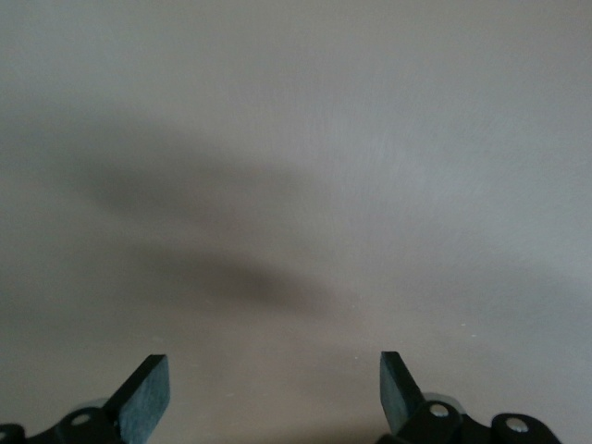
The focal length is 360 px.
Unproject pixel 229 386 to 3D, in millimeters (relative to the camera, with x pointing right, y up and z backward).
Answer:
(-47, -109, -243)

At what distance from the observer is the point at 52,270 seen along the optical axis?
22.3cm

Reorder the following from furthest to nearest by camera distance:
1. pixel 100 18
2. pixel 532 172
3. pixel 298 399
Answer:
pixel 298 399
pixel 532 172
pixel 100 18

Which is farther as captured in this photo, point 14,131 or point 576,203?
point 576,203

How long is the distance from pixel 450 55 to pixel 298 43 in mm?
91

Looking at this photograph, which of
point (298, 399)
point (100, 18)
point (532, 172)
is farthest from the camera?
point (298, 399)

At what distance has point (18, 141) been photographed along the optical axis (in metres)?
0.208

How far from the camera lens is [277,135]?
0.215m

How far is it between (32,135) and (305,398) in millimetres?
239

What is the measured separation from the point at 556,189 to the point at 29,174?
12.90 inches

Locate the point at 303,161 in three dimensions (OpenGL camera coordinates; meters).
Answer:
(0.003, 0.039, -0.218)

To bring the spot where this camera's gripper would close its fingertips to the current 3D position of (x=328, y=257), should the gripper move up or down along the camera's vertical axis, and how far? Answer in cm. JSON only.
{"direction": "up", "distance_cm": 4.2}

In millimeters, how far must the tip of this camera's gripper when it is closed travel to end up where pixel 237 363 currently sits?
87

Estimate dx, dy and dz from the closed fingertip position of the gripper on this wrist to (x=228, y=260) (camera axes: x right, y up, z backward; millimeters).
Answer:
(-34, 41, -63)

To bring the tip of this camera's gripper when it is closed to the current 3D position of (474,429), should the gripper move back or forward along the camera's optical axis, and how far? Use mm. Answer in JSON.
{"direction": "back", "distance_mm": 62}

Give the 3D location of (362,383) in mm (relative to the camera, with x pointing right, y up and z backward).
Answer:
(44, -109, -247)

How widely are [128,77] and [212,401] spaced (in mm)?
214

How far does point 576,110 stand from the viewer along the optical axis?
221 mm

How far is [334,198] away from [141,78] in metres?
0.133

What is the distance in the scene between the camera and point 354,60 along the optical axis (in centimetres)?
21.0

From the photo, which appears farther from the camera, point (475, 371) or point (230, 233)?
point (475, 371)

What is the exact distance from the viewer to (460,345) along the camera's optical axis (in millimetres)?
246

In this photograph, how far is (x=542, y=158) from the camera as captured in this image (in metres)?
0.225

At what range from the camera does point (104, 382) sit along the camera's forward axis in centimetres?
23.8

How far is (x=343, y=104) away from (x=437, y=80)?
0.058 metres

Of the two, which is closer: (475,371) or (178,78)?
(178,78)

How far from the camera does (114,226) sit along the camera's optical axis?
8.65 inches
